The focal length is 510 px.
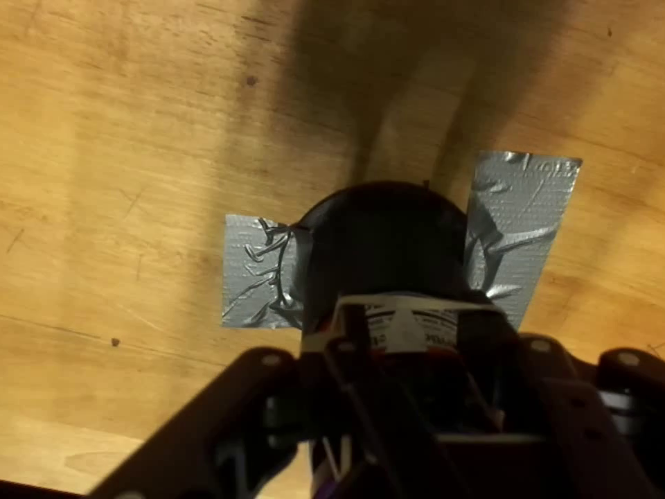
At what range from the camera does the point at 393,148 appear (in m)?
0.232

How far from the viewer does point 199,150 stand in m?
0.231

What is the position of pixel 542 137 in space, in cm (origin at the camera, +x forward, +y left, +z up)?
(23.1, -9.4, 5.0)

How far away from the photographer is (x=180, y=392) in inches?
11.83

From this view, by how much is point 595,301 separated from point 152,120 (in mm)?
241

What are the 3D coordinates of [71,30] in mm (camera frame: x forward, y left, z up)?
(205, 107, 89)

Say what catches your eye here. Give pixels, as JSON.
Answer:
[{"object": "pale rubber band", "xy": [405, 299]}]

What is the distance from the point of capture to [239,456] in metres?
0.104

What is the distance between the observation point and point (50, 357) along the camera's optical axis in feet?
0.936

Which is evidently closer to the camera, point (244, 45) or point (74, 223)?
point (244, 45)

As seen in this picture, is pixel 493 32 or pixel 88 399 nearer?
pixel 493 32

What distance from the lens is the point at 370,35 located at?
0.685ft

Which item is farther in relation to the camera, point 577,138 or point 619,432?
point 577,138

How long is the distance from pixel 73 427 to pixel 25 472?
5.5cm

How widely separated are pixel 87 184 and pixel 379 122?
0.139m

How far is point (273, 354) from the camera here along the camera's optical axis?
0.121 metres

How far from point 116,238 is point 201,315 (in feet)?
0.197

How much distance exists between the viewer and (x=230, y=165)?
9.24 inches
